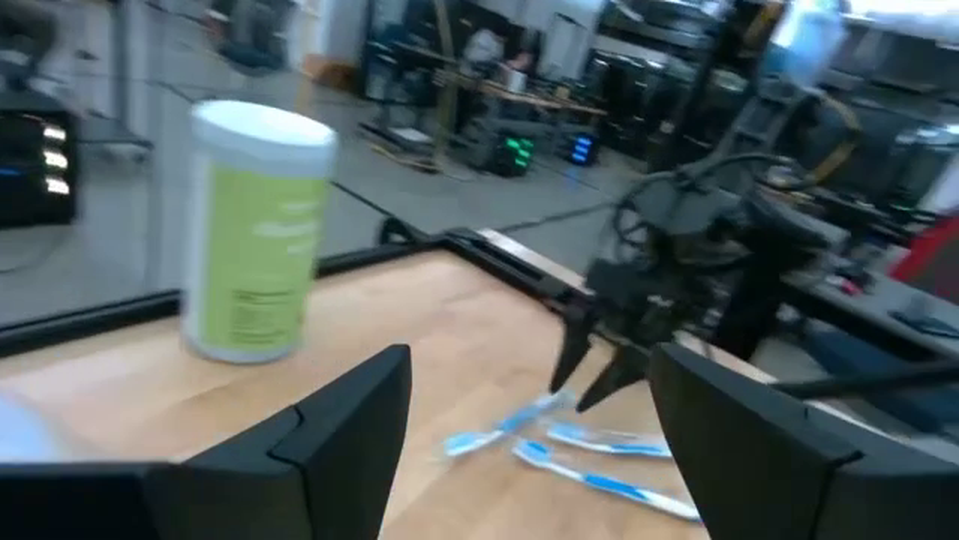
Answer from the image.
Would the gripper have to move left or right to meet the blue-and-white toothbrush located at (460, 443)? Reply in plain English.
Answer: To line up with the blue-and-white toothbrush located at (460, 443), the gripper must shift left.
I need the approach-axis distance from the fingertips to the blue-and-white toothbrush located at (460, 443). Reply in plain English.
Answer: Ignoring sideways offset, the blue-and-white toothbrush located at (460, 443) is ahead of the fingertips along the approach axis by 0.259 meters.
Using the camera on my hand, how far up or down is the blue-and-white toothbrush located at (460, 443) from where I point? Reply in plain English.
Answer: The TCP, moving up or down in the tool frame to center on the blue-and-white toothbrush located at (460, 443), needs to go 0.234 meters down.
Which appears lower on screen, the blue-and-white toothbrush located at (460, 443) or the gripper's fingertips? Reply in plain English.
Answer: In the photo, the blue-and-white toothbrush located at (460, 443) appears lower than the gripper's fingertips.
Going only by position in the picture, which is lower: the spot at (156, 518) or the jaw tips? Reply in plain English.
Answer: In the picture, the spot at (156, 518) appears lower than the jaw tips.
